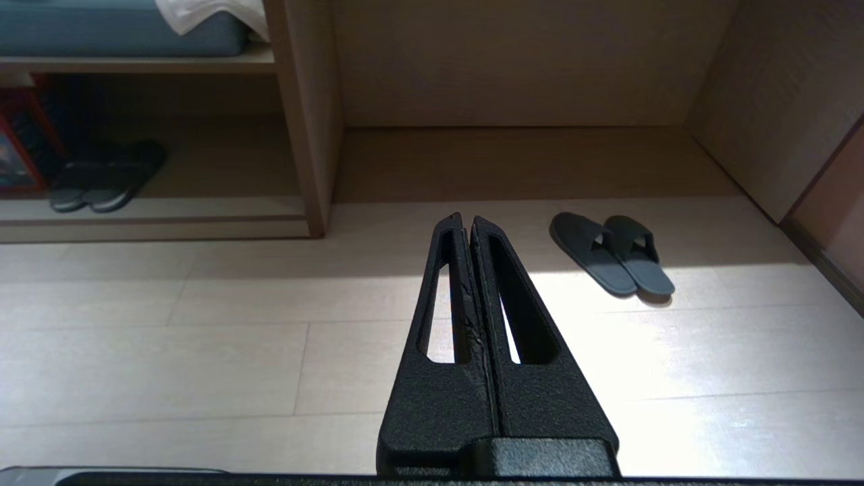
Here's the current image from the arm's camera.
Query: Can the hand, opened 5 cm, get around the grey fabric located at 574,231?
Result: No.
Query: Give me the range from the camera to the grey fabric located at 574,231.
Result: 106.2 cm.
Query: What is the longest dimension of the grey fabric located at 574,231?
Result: 25.9 cm.
